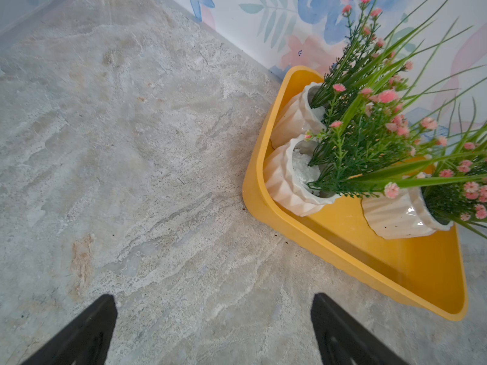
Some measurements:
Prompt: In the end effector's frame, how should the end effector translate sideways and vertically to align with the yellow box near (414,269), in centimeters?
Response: right 33.7 cm and down 18.4 cm

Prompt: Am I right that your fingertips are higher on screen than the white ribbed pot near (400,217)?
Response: no

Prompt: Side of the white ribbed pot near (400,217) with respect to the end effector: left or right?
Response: right

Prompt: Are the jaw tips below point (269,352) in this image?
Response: no

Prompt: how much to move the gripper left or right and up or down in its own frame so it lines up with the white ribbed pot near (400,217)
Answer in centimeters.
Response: right 28.2 cm and down 9.2 cm

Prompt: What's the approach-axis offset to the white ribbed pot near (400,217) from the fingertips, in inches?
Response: approximately 7.6 in

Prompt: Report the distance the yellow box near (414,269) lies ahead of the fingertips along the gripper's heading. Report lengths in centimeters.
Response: approximately 18.4 cm

